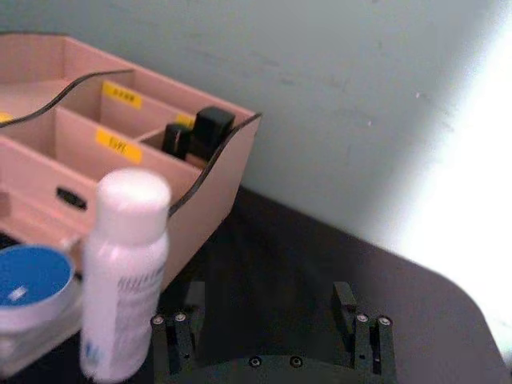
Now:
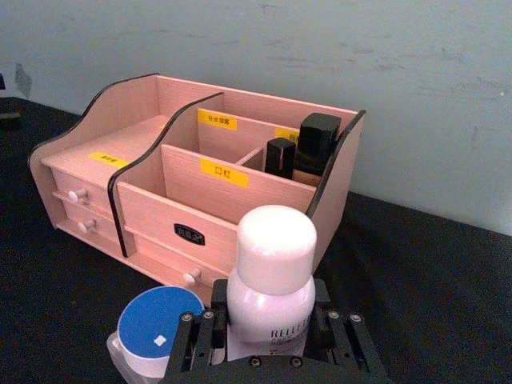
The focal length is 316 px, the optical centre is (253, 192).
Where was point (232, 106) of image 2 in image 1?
[141, 85]
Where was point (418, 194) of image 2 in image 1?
[300, 196]
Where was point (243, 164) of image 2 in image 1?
[141, 141]
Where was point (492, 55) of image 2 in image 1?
[365, 91]
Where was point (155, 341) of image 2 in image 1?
[10, 295]
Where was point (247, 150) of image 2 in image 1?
[147, 129]
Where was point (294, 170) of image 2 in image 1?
[187, 155]
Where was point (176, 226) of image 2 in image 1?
[59, 189]
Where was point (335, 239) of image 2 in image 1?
[221, 226]
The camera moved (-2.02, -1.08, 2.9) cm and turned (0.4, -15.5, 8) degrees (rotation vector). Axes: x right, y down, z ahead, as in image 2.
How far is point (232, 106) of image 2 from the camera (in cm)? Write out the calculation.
Same point in image 1: (141, 85)
Lens distortion: small
Corrected for the turn = (141, 85) rotated by (-0.4, 15.5, -8) degrees = (218, 104)
Parallax in x = 218 − 232 = -14 px
Pixels from centre = 218 − 253 = -35 px
Depth = (focal length × move right − pixels from centre × move ahead) / parallax = (316 × (-2.02) − (-35) × 2.9) / (-14) = (-638.32 − (-101.5)) / (-14) = -536.82 / (-14) = 38.3 cm
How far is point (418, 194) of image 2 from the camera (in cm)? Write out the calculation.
Same point in image 1: (300, 196)
Lens distortion: small
Corrected for the turn = (300, 196) rotated by (-0.4, 15.5, -8) degrees = (393, 185)
Parallax in x = 393 − 418 = -25 px
Pixels from centre = 393 − 253 = 140 px
Depth = (focal length × move right − pixels from centre × move ahead) / parallax = (316 × (-2.02) − 140 × 2.9) / (-25) = (-638.32 − 406) / (-25) = -1044.32 / (-25) = 41.8 cm
